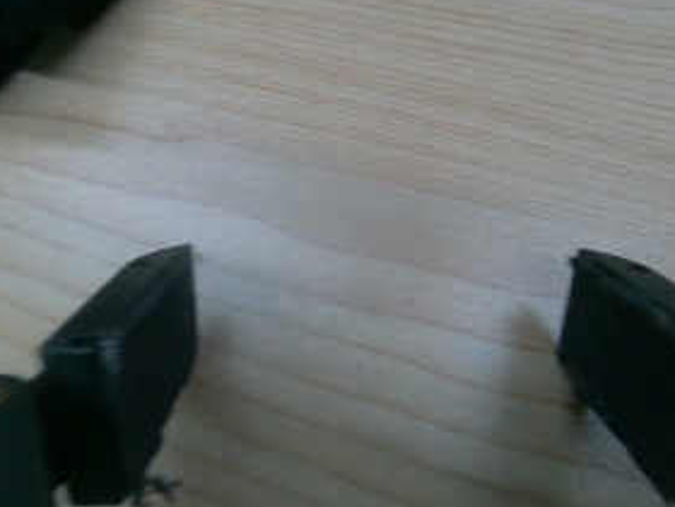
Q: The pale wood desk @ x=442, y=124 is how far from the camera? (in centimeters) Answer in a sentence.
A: The pale wood desk @ x=442, y=124 has a depth from the camera of 12.8 centimeters.
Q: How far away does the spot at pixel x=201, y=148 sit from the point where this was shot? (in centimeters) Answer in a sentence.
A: Measured from the camera, the spot at pixel x=201, y=148 is 12.4 centimeters away.
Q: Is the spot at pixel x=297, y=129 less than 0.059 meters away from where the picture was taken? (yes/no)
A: no
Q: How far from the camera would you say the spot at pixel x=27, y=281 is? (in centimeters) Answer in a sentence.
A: The z-distance from the camera to the spot at pixel x=27, y=281 is 10.9 centimeters.
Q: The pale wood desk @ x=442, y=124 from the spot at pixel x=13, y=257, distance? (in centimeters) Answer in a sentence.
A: The estimated distance from the spot at pixel x=13, y=257 to the pale wood desk @ x=442, y=124 is 10.2 centimeters.
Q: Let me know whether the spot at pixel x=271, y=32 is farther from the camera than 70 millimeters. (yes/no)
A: yes
